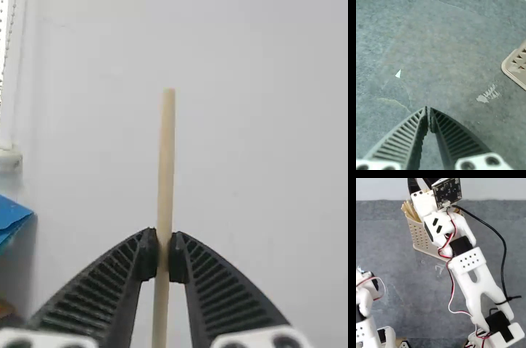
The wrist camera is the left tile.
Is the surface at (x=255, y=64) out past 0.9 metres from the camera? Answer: No.
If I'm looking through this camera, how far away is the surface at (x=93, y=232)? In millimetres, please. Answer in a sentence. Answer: The estimated depth of the surface at (x=93, y=232) from the camera is 497 millimetres.
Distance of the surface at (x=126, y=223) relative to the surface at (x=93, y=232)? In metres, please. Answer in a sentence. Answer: The real-world distance between the surface at (x=93, y=232) and the surface at (x=126, y=223) is approximately 0.063 metres.
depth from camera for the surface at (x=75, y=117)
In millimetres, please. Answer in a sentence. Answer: The camera sees the surface at (x=75, y=117) at a depth of 490 millimetres.
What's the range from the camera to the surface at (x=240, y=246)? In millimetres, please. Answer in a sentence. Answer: Measured from the camera, the surface at (x=240, y=246) is 389 millimetres away.
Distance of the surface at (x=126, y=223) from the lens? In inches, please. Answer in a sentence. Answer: Along the camera's viewing axis, the surface at (x=126, y=223) is 18.4 inches out.
